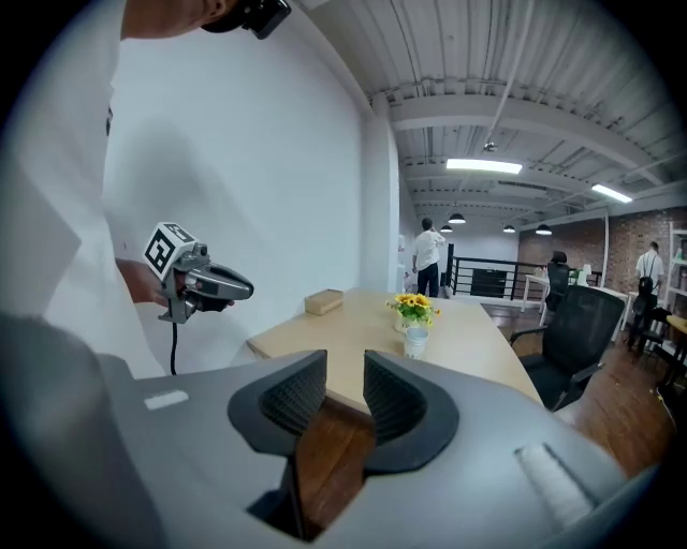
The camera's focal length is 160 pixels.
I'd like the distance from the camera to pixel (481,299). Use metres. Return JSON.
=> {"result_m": 3.07}
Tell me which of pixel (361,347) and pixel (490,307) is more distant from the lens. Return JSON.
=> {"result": "pixel (490,307)"}
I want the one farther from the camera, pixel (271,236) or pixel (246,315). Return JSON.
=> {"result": "pixel (271,236)"}
